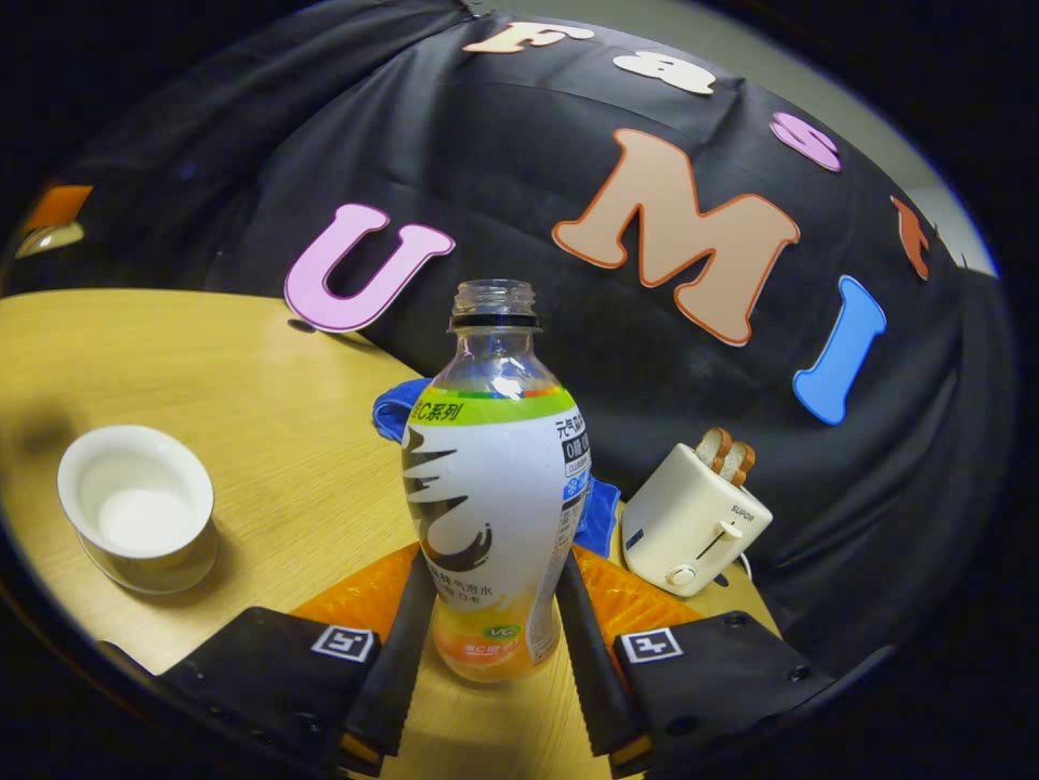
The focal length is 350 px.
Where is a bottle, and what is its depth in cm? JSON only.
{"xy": [497, 458], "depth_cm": 8.9}
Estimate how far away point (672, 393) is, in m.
0.531
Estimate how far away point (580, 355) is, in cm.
55.0
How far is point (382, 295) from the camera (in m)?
0.594
